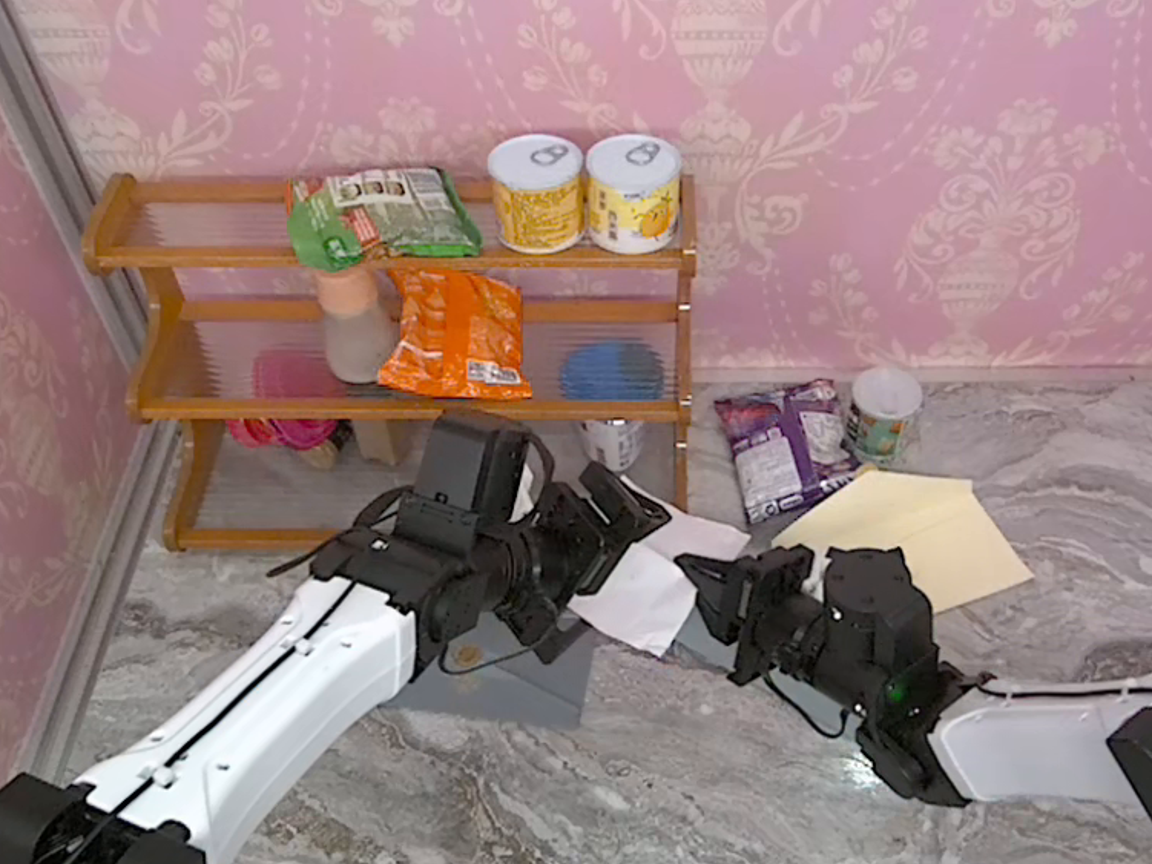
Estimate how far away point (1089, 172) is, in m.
1.06
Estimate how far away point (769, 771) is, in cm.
94.7
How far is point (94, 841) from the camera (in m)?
0.47
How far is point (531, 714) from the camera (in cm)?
97.4
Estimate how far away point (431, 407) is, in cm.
98.6
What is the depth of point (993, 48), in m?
0.96
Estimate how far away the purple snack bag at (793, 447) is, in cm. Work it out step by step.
Actual span ≈ 12.4 cm
Endpoints: (734, 461), (852, 433)
Span in pixels = √((852 - 734)² + (461 - 433)²) = 121 px
Focal length ≈ 1140 px
Distance from the camera = focal length · actual span / span in pixels = 1140 · 12.4 / 121 = 116.8 cm
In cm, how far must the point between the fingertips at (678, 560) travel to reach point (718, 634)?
8.4
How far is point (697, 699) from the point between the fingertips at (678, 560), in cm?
15.2
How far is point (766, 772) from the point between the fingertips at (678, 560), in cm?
19.8
